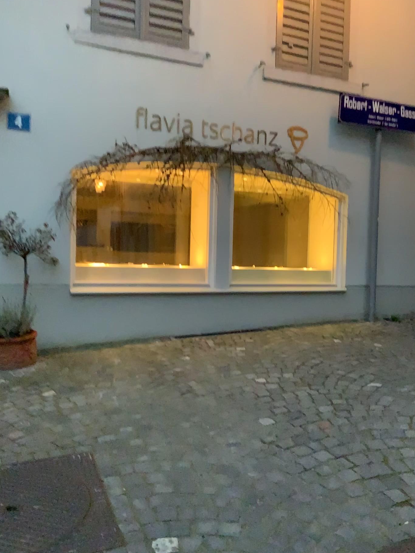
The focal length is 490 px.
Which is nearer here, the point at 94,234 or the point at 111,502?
the point at 111,502

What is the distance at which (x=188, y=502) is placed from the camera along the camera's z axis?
2.15 metres

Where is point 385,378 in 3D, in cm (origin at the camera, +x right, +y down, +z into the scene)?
(132, 76, 361)

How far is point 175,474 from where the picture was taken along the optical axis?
237 cm

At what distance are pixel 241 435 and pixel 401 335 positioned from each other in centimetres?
280

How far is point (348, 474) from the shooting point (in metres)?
2.38

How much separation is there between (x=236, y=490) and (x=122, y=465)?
1.96 feet

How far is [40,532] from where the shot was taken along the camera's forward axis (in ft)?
6.40

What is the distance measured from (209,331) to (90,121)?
2.39 metres

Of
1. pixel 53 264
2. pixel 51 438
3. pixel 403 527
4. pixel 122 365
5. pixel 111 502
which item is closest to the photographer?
pixel 403 527

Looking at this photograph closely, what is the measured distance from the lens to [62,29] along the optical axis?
177 inches

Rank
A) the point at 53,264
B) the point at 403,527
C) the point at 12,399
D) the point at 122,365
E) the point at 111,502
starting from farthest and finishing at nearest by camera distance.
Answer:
the point at 53,264 → the point at 122,365 → the point at 12,399 → the point at 111,502 → the point at 403,527

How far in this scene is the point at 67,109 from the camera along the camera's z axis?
15.0 ft

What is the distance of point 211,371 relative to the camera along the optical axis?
3867 millimetres

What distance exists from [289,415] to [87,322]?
2.45 metres

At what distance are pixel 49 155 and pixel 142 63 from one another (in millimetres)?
1339

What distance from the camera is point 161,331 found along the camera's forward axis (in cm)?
491

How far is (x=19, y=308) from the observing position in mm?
4160

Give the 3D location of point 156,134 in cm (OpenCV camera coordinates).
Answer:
(-51, -143, 487)

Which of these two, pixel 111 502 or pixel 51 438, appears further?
pixel 51 438

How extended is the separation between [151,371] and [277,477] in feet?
5.57

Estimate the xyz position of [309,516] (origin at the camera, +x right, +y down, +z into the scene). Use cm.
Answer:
(43, 101, 207)
